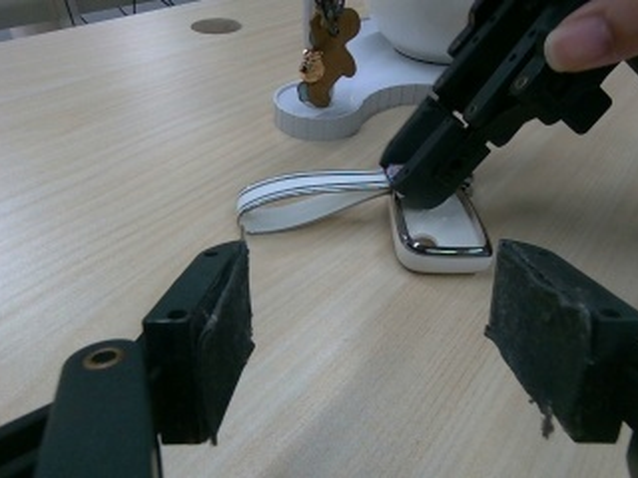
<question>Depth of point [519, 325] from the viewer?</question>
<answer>86 millimeters</answer>
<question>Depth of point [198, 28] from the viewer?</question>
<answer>420 millimeters</answer>
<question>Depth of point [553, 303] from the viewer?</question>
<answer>74 millimeters</answer>
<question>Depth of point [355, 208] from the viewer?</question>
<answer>224 millimeters</answer>
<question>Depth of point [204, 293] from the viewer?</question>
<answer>75 millimeters</answer>
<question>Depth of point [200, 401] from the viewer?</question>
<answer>70 millimeters</answer>
